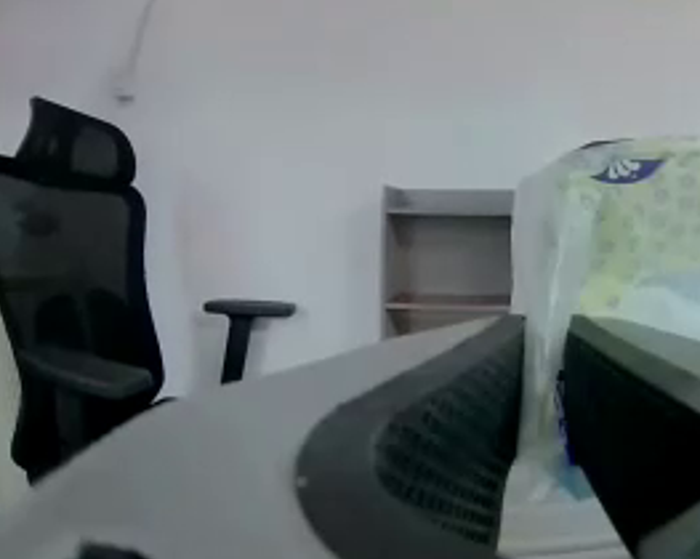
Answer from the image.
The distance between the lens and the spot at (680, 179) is 8.5 centimeters.
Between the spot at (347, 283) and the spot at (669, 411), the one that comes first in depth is the spot at (669, 411).
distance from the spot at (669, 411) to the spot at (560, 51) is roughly 111.6 centimeters
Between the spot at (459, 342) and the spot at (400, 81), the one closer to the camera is the spot at (459, 342).
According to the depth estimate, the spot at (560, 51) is 85.3 centimeters from the camera.
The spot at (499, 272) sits 99.6 centimeters from the camera.
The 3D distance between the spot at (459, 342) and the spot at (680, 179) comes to 7.7 centimeters.
